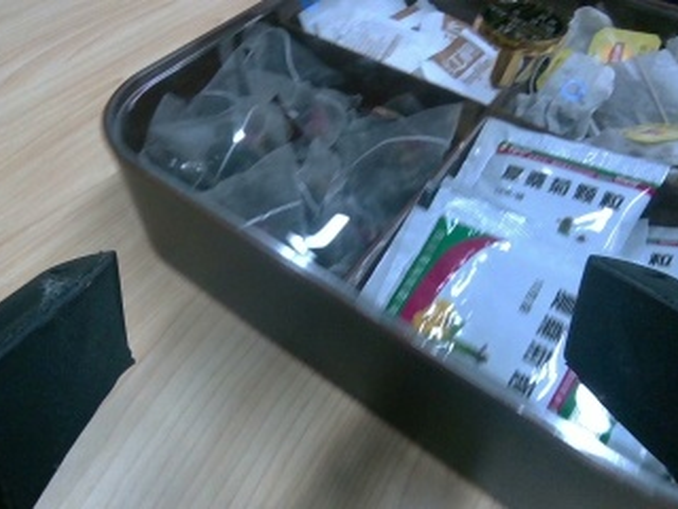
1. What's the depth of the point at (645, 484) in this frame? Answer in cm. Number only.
11.0
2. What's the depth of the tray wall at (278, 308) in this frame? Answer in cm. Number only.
16.5
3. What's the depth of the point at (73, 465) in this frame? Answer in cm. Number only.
15.6
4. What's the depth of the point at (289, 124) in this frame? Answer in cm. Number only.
19.0
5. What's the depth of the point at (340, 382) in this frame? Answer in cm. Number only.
17.6
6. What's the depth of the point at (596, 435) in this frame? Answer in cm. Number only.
13.4
